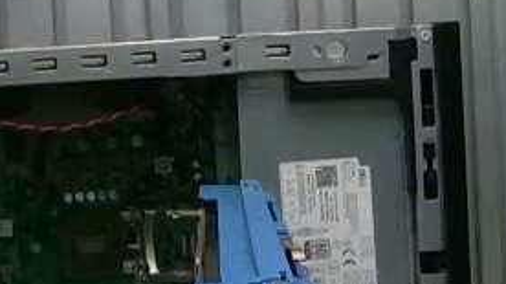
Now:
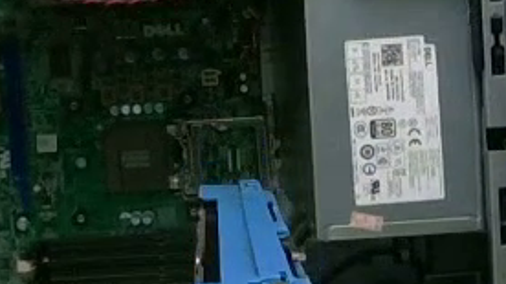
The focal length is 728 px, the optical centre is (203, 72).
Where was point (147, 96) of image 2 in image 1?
[101, 183]
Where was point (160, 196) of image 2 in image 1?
[114, 282]
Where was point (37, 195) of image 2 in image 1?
out of view
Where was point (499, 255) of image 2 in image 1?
out of view
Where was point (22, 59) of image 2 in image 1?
out of view
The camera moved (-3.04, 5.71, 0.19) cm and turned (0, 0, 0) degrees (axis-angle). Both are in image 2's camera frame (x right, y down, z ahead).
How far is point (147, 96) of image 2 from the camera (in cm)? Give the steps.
In image 1: (101, 183)
Lens distortion: small
Without the rotation = (101, 183) rotated by (0, 0, 0) degrees = (101, 183)
Shift in y = 183 − 96 = 87 px
Pixels from centre = 183 − 72 = 111 px
Depth = (focal length × move down − pixels from centre × move ahead) / shift = (728 × 5.71 − 111 × 0.19) / 87 = (4156.88 − 21.09) / 87 = 4135.79 / 87 = 47.5 cm
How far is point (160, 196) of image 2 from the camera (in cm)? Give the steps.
In image 1: (114, 282)
Lens distortion: small
Without the rotation = (114, 282) rotated by (0, 0, 0) degrees = (114, 282)
Shift in y = 282 − 196 = 86 px
Pixels from centre = 282 − 72 = 210 px
Depth = (focal length × move down − pixels from centre × move ahead) / shift = (728 × 5.71 − 210 × 0.19) / 86 = (4156.88 − 39.9) / 86 = 4116.98 / 86 = 47.9 cm
